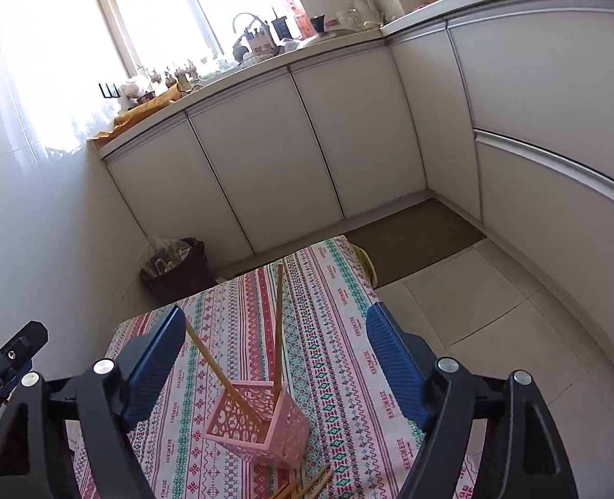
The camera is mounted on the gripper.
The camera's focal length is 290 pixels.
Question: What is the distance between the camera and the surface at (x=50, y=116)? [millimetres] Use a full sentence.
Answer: The photo places the surface at (x=50, y=116) at a depth of 587 mm.

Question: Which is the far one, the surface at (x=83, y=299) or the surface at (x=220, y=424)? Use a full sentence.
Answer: Measured from the camera, the farther of the surface at (x=83, y=299) and the surface at (x=220, y=424) is the surface at (x=83, y=299).

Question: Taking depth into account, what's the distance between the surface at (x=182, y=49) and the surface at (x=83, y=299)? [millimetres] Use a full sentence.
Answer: A string stretched from the surface at (x=182, y=49) to the surface at (x=83, y=299) would measure 1483 mm.

